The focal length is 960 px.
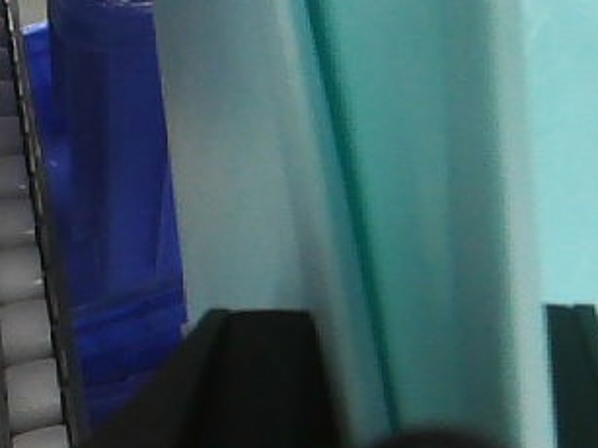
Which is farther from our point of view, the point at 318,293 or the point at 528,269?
the point at 318,293

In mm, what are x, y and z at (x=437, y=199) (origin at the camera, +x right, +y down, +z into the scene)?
(13, -2, 93)

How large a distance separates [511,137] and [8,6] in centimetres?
64.9

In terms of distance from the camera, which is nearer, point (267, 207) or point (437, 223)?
point (437, 223)

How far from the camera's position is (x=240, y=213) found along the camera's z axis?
0.159 meters

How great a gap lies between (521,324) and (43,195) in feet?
1.545

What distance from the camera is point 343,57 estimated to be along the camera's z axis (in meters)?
0.112

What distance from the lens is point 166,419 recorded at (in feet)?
0.294

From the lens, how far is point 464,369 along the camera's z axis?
0.297ft

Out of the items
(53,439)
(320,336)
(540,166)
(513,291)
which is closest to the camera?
(513,291)

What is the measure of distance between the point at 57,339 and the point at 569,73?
33.2 cm

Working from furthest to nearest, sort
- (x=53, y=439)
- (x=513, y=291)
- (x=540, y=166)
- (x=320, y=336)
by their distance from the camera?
(x=53, y=439) → (x=540, y=166) → (x=320, y=336) → (x=513, y=291)

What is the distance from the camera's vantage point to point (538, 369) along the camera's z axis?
3.50 inches

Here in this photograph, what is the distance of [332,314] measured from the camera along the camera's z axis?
10.7 centimetres

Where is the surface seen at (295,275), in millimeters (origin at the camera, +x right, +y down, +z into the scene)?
(0, 6, 123)

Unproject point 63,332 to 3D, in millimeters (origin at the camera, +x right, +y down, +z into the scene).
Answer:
(-109, 49, 477)

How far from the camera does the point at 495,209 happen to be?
0.272 ft

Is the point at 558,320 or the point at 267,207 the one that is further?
the point at 267,207

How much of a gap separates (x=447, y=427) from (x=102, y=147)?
1.280 ft

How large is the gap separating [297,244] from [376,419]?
27mm

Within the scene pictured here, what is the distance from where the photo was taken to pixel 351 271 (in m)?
0.107

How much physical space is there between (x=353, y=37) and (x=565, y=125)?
0.107 m

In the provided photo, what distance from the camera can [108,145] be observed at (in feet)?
1.515
